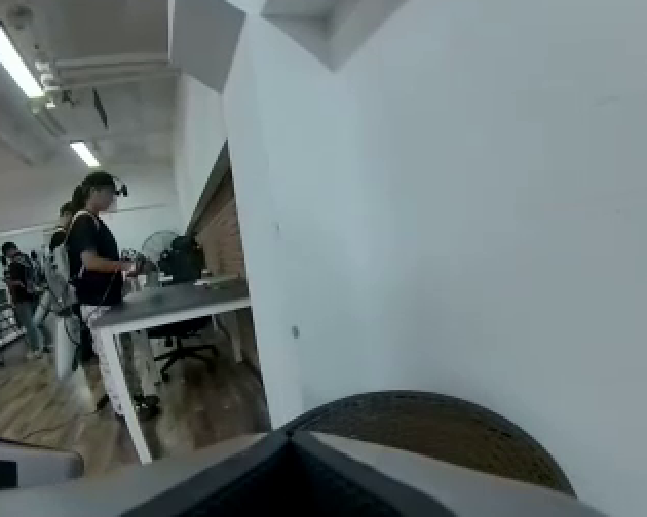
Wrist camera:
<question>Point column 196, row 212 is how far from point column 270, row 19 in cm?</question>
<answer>276</answer>
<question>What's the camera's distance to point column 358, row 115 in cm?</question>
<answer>64</answer>
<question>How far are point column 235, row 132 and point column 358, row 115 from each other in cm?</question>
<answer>41</answer>
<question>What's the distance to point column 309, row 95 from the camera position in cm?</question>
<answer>66</answer>
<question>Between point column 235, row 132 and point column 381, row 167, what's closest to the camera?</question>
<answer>point column 381, row 167</answer>
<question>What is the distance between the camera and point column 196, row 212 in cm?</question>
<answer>310</answer>
